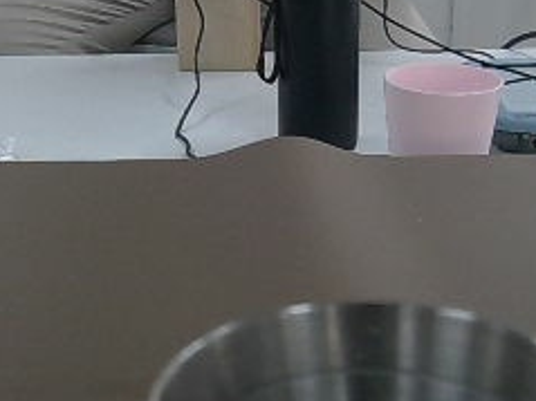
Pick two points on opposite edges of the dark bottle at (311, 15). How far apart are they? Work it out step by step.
Physical span ≈ 7.1 cm
Edge pixels: (274, 15), (359, 15)
Apparent span = 359 - 274 = 85 px
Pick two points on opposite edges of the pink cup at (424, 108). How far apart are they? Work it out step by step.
Physical span ≈ 6.8 cm
Edge pixels: (386, 108), (496, 108)
Apparent span = 496 - 386 = 110 px
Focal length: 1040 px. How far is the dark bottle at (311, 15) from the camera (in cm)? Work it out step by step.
Distance from the camera = focal length * physical span / apparent span = 1040 * 7.1 / 85 = 86.9 cm
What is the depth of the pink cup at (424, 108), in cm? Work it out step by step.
Distance from the camera = focal length * physical span / apparent span = 1040 * 6.8 / 110 = 64.3 cm
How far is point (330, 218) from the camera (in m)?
0.502
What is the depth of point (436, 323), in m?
0.218
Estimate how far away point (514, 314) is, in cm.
41.0
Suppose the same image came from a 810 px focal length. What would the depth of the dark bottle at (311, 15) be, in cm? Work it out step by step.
Distance from the camera = focal length * physical span / apparent span = 810 * 7.1 / 85 = 67.7 cm
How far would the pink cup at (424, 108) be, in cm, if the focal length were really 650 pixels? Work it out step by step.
Distance from the camera = focal length * physical span / apparent span = 650 * 6.8 / 110 = 40.2 cm
